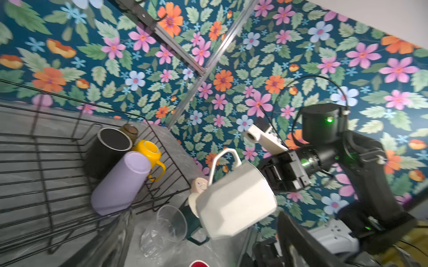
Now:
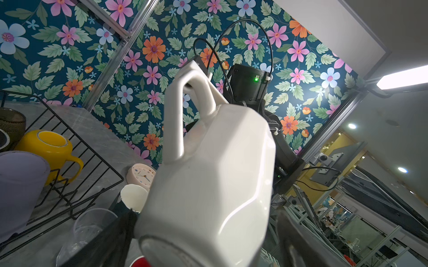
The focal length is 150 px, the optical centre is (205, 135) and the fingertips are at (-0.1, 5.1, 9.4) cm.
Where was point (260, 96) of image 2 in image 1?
[341, 130]
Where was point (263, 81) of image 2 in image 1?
[340, 115]
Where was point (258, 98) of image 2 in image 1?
[340, 132]
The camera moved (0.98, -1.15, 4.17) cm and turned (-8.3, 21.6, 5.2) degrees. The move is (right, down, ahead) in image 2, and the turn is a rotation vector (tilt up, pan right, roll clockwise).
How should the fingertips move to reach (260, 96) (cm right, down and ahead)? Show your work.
In image 1: (341, 130)
Lens distortion: small
Corrected for the turn = (341, 130) rotated by (8.3, -21.6, -5.2) degrees = (261, 103)
Shift in y = 103 − 96 = 7 px, too small to triangulate
Estimated depth ≈ 28.3 cm
Right of the camera ≈ 10.3 cm
Down from the camera ≈ -6.9 cm
Offset = (right, down, depth) − fingertips = (10.3, -6.9, 28.3) − (-0.1, 5.1, 9.4) = (10.4, -12.0, 18.9) cm
Between the fingers? no
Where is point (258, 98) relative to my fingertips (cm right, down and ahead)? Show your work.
In image 1: (340, 132)
Lens distortion: small
Corrected for the turn = (340, 132) rotated by (8.3, -21.6, -5.2) degrees = (261, 105)
Shift in y = 105 − 98 = 7 px, too small to triangulate
Estimated depth ≈ 28.3 cm
Right of the camera ≈ 10.1 cm
Down from the camera ≈ -6.5 cm
Offset = (right, down, depth) − fingertips = (10.1, -6.5, 28.3) − (-0.1, 5.1, 9.4) = (10.2, -11.6, 18.9) cm
Between the fingers? no
